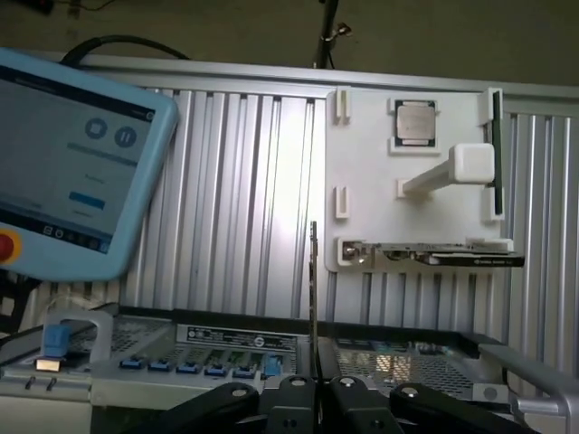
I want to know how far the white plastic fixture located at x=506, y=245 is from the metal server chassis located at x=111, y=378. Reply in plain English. The real-world distance between the white plastic fixture located at x=506, y=245 and the metal server chassis located at x=111, y=378 is approximately 37.1 centimeters.
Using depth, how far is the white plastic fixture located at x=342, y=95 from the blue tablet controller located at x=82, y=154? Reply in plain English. The direct distance between the white plastic fixture located at x=342, y=95 and the blue tablet controller located at x=82, y=154 works out to 29.3 centimeters.
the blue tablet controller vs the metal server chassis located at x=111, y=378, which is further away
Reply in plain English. Between the blue tablet controller and the metal server chassis located at x=111, y=378, the more distant from the lens is the blue tablet controller.
